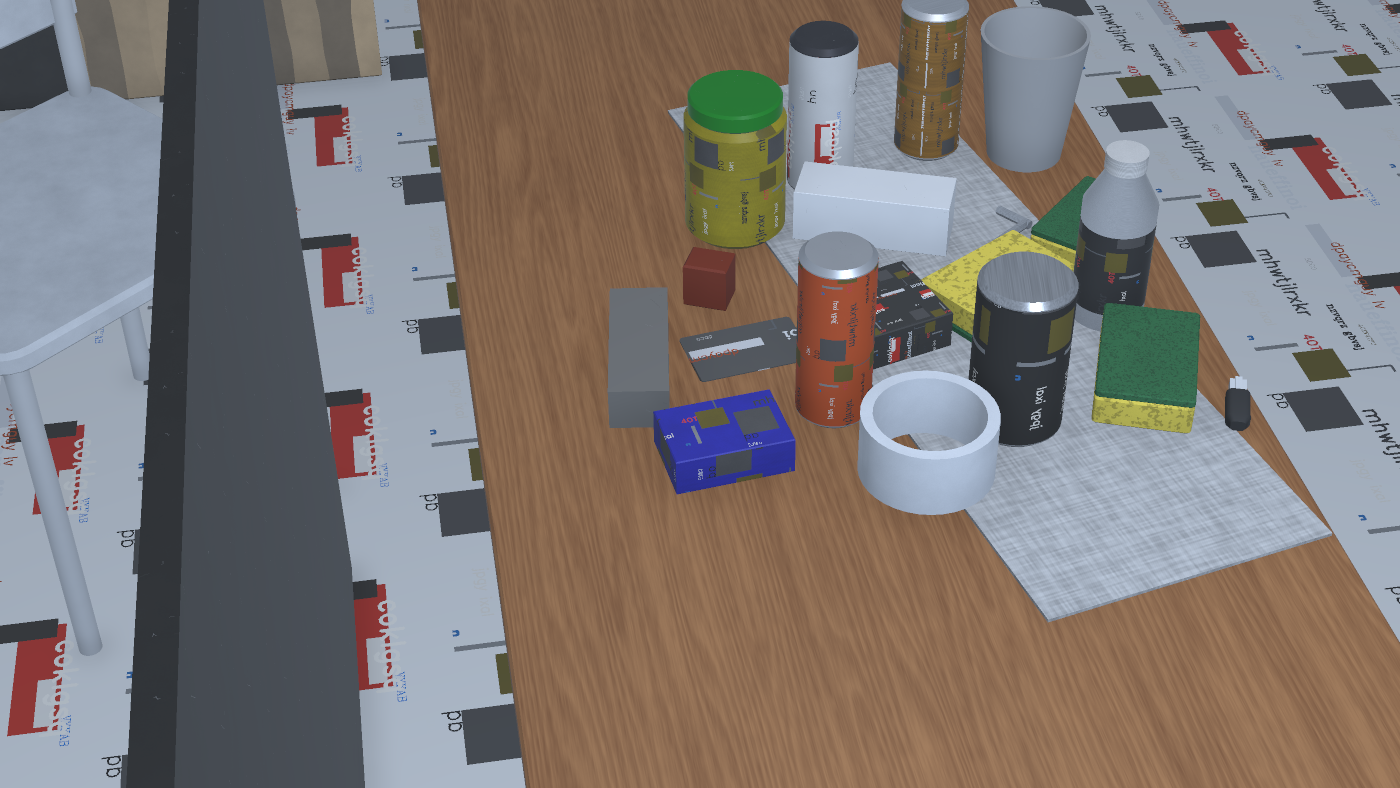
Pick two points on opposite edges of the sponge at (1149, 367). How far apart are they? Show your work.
Physical size ≈ 6.9 cm
Edges: (1097, 362), (1197, 373)
Apparent size = √((1197 − 1097)² + (373 − 362)²) = 101 px
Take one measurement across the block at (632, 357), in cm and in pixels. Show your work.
Physical size ≈ 4.2 cm
Edges: (608, 358), (668, 357)
Apparent size = √((668 − 608)² + (358 − 357)²) = 60 px
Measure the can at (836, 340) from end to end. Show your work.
Physical size ≈ 13.9 cm
Edges: (834, 427), (839, 232)
Apparent size = √((839 − 834)² + (427 − 232)²) = 195 px
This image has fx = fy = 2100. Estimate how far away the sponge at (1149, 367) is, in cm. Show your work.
Depth = focal length × physical size ÷ apparent size = 2100 × 6.9 ÷ 101 = 143.5 cm
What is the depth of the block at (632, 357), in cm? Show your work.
Depth = focal length × physical size ÷ apparent size = 2100 × 4.2 ÷ 60 = 147.0 cm
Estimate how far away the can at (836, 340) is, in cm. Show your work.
Depth = focal length × physical size ÷ apparent size = 2100 × 13.9 ÷ 195 = 149.7 cm
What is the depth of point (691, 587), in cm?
133.5
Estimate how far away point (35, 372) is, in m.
2.978
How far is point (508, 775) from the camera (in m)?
2.389
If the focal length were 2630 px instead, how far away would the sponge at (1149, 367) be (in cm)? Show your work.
Depth = focal length × physical size ÷ apparent size = 2630 × 6.9 ÷ 101 = 179.7 cm
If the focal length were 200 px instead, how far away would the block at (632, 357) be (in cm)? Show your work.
Depth = focal length × physical size ÷ apparent size = 200 × 4.2 ÷ 60 = 14.0 cm
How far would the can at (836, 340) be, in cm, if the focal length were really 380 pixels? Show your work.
Depth = focal length × physical size ÷ apparent size = 380 × 13.9 ÷ 195 = 27.1 cm
